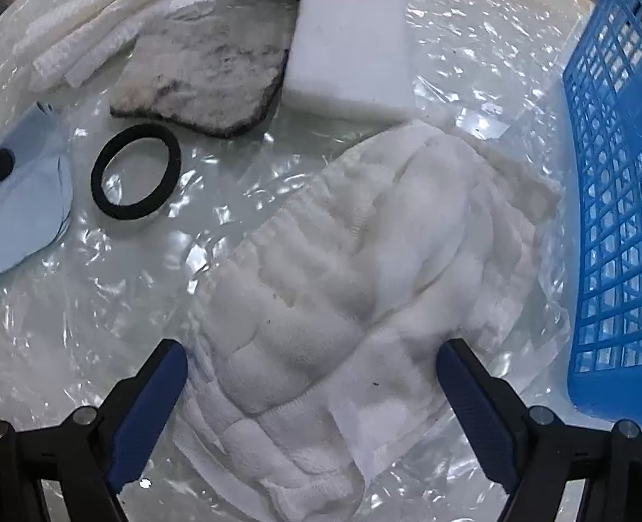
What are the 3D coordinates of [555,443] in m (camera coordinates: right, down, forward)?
(0.052, 0.041, 0.056)

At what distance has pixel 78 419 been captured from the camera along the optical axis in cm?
6.3

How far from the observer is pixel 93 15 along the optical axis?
147 millimetres

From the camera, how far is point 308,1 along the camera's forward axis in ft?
0.48

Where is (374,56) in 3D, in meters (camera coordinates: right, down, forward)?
(0.024, -0.090, 0.134)

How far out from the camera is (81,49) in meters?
0.14

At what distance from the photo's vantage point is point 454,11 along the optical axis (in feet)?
0.51

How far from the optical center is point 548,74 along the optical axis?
159 millimetres

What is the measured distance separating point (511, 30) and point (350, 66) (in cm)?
12.6

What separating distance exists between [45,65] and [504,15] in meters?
0.29

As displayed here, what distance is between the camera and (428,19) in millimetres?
156

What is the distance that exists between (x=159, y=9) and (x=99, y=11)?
0.05 metres

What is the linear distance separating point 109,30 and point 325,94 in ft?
0.47

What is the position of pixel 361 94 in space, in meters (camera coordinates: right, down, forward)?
(0.016, -0.067, 0.127)

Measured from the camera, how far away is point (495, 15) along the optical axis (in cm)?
16.0

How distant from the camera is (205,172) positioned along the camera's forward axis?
5.62 inches
